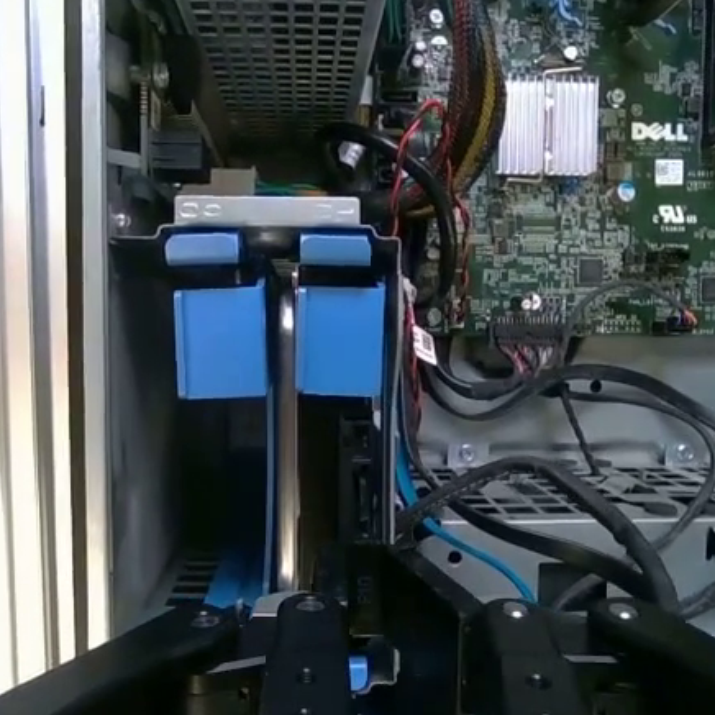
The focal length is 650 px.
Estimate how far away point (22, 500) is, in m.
0.309
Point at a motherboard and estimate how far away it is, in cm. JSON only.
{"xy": [702, 195], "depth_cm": 29.5}
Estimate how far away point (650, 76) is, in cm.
29.0
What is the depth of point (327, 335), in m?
0.156
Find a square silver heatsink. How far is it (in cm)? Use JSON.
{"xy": [550, 138], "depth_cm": 28.5}
